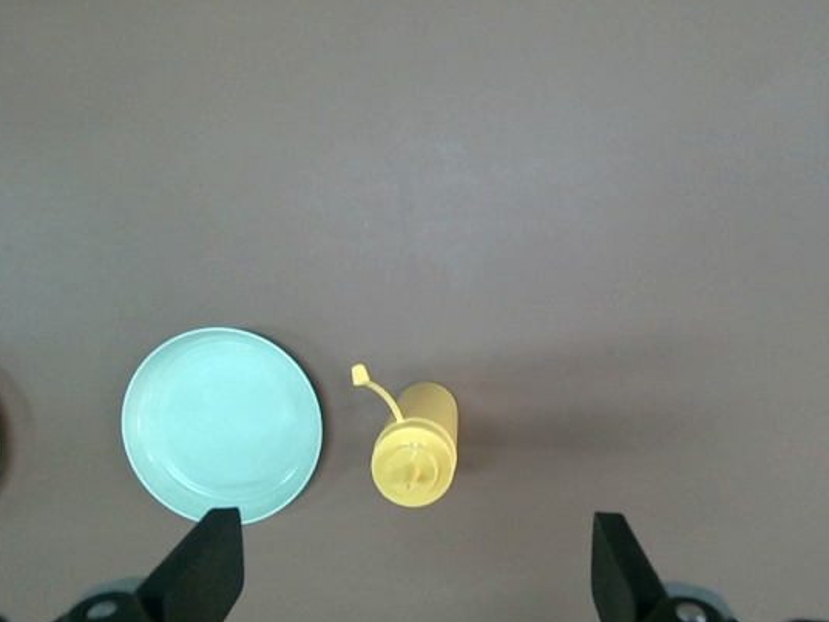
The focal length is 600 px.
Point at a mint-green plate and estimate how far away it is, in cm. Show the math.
Location: (219, 408)
Edge pixels: (122, 425), (320, 425)
Apparent size = 320 - 122 = 198 px
Physical size ≈ 19.5 cm
Distance = focal length · physical size / apparent size = 600 · 19.5 / 198 = 59.1 cm
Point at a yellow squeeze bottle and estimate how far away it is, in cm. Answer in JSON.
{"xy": [416, 452], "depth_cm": 43.3}
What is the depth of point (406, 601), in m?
0.62
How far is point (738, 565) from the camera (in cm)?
61.3
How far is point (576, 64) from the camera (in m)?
0.57
